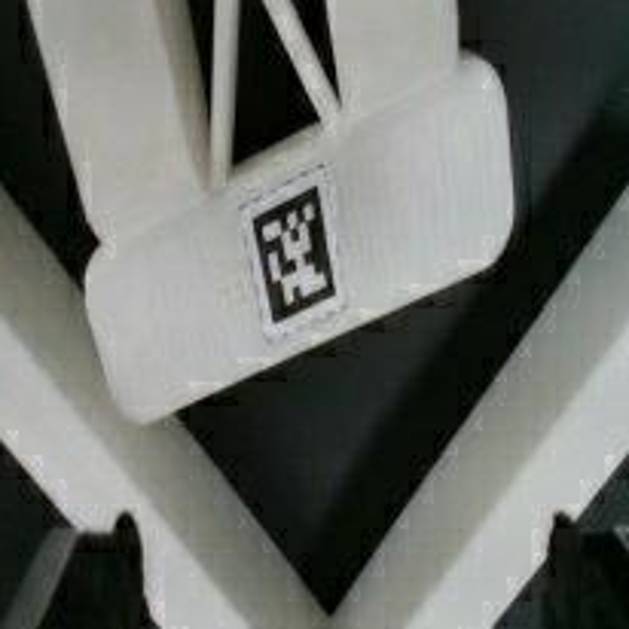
Find the depth of the rounded white panel at (199, 288).
=> about 143mm
Need depth of the point at (93, 462) from the camera.
=> about 147mm
How far does the point at (93, 462) sit from the rounded white panel at (199, 288)?
=> about 45mm
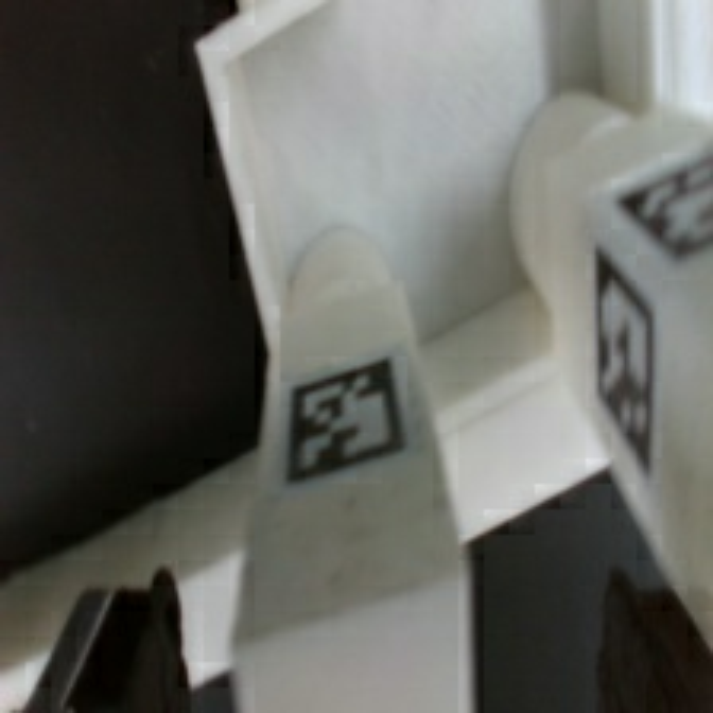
Find the depth of the tagged block at (638, 303).
=> about 89mm
Need depth of the point at (666, 405) from the camera.
=> about 83mm
How far does the tagged block at (638, 303) sit from the point at (475, 128)?
=> about 63mm
